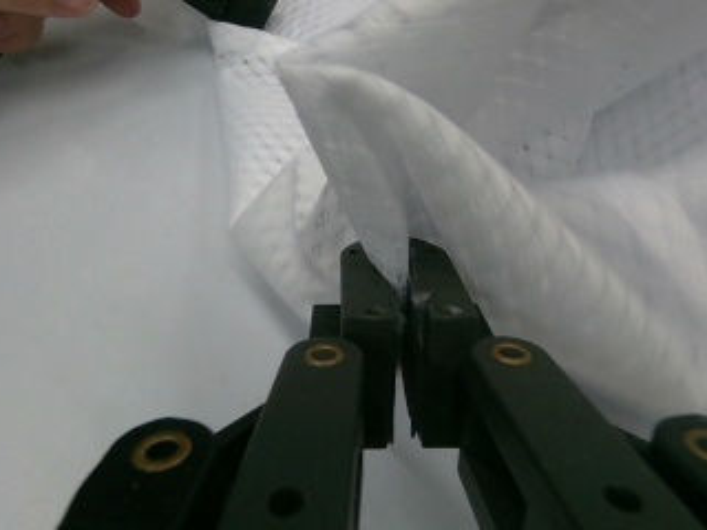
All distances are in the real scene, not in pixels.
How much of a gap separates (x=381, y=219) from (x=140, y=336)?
0.112 meters

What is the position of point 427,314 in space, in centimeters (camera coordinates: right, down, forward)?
(1.2, 0.8, 7.8)

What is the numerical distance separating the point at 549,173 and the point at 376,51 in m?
0.086

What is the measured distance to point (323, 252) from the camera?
0.148 metres

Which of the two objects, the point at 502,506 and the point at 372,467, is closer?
the point at 502,506

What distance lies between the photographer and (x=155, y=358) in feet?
0.547

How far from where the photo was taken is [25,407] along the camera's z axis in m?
0.172

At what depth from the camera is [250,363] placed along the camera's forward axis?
15.8 cm

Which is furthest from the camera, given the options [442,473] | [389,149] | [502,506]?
[442,473]

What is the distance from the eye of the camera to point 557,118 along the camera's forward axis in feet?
0.539

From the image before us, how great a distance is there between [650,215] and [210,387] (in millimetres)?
143

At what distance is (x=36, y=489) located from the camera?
6.28 inches

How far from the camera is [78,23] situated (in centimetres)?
26.1

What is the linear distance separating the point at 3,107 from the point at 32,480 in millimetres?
189

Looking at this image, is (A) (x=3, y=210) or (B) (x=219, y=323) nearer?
(B) (x=219, y=323)

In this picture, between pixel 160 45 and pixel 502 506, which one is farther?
pixel 160 45

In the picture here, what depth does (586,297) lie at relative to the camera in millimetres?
114

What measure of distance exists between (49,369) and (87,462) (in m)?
0.040

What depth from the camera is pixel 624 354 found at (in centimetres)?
11.4

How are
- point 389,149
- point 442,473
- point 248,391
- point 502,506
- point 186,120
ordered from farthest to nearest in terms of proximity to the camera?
1. point 186,120
2. point 248,391
3. point 442,473
4. point 389,149
5. point 502,506

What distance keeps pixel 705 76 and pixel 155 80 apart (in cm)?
22.8

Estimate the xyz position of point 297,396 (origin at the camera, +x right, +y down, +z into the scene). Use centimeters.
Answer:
(-0.7, 1.7, 6.3)

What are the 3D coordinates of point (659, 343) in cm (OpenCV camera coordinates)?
(7.3, 1.9, 11.3)
